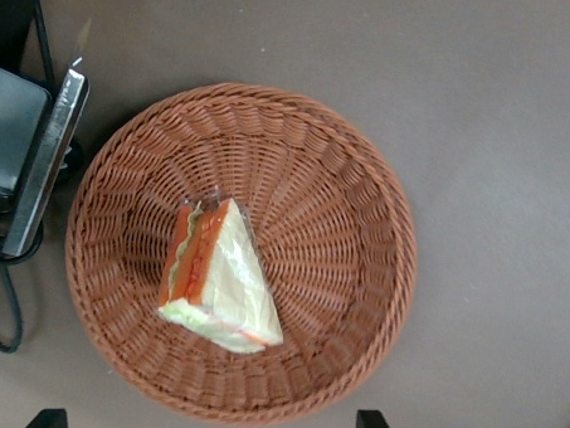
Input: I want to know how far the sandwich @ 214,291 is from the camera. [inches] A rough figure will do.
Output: 13 inches
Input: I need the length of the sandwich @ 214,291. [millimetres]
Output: 133 millimetres
